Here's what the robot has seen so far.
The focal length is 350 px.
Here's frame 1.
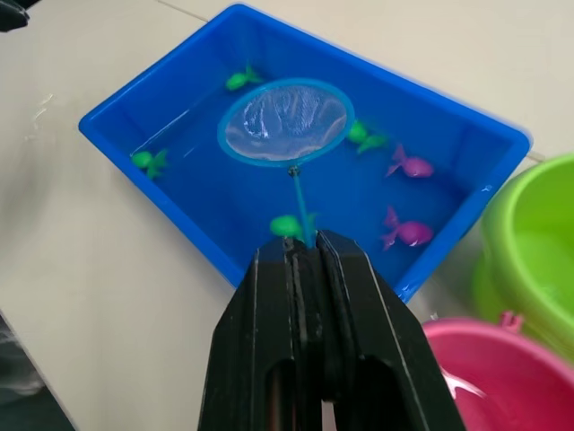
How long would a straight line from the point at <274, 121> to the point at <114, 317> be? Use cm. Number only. 19.3
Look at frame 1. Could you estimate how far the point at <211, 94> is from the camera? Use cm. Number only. 35.4
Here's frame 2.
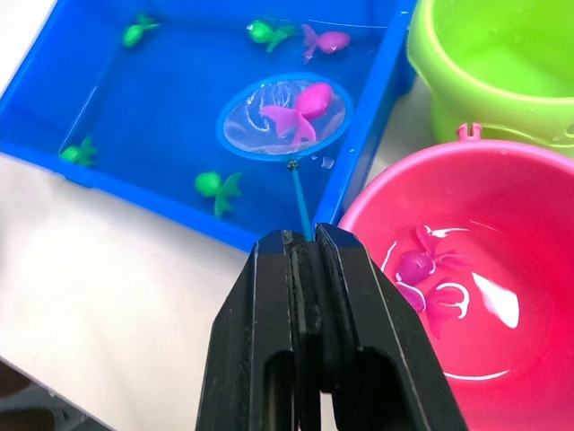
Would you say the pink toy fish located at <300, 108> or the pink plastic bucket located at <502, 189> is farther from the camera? pink toy fish
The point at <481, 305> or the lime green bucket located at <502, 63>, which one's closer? point at <481, 305>
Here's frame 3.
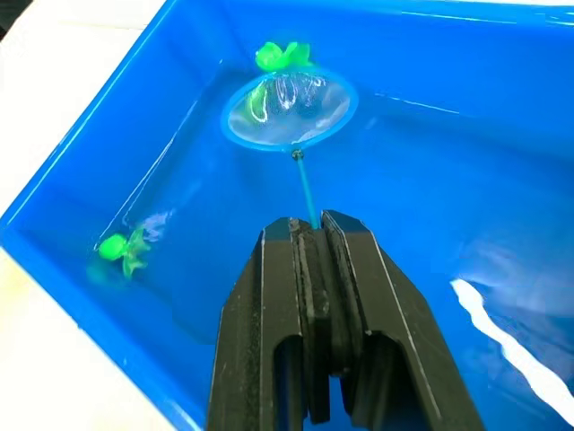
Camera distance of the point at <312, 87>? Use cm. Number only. 18.8
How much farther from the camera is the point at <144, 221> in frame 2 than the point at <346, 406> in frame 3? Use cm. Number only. 18.8
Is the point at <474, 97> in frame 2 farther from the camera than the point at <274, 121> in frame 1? Nope.
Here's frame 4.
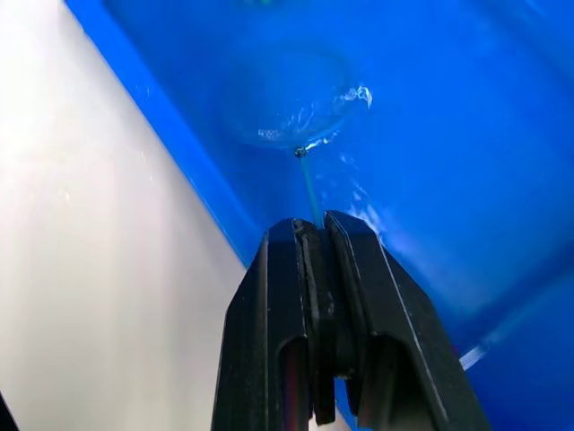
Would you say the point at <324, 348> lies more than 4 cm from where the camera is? Yep.
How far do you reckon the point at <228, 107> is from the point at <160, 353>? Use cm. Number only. 10.2
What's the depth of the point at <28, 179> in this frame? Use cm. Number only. 15.2
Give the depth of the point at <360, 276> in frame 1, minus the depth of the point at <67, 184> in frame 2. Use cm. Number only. -22.0
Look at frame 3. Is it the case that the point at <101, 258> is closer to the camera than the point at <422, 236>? Nope.
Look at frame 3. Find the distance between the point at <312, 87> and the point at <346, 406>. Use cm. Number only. 16.0
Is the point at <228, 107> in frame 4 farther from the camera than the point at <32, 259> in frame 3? Nope.
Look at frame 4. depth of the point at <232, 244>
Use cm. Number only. 12.3
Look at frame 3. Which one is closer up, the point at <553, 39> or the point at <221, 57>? point at <553, 39>
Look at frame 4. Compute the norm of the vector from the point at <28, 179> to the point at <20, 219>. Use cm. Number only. 1.8
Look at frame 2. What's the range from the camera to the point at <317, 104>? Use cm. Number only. 19.4
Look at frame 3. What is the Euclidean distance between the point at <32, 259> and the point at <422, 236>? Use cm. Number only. 19.5
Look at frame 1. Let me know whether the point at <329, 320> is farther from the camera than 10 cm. Nope.
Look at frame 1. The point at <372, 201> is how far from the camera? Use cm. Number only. 25.6
